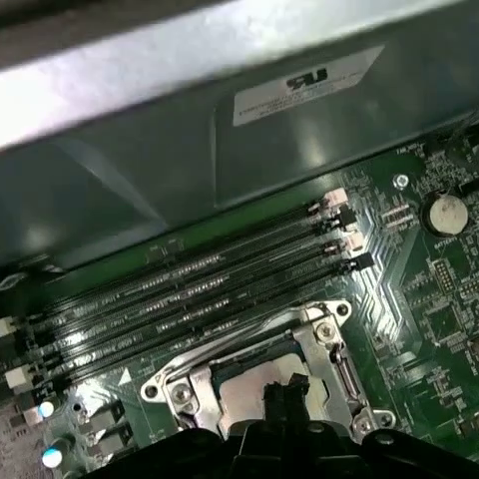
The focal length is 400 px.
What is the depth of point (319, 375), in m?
0.179
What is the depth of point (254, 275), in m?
0.184
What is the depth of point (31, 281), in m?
0.172
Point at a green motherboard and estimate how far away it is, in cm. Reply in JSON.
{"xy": [460, 320], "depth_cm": 19.6}
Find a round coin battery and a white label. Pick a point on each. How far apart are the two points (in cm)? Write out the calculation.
Round coin battery: pixel (445, 212), depth: about 19.3 cm
White label: pixel (306, 86), depth: about 7.9 cm
Gap across the image: about 8.3 cm
Depth gap = 19.3 - 7.9 = 11.4 cm
Total distance = sqrt(gap across the image^2 + depth gap^2) = sqrt(8.3^2 + 11.4^2) = 14.1 cm
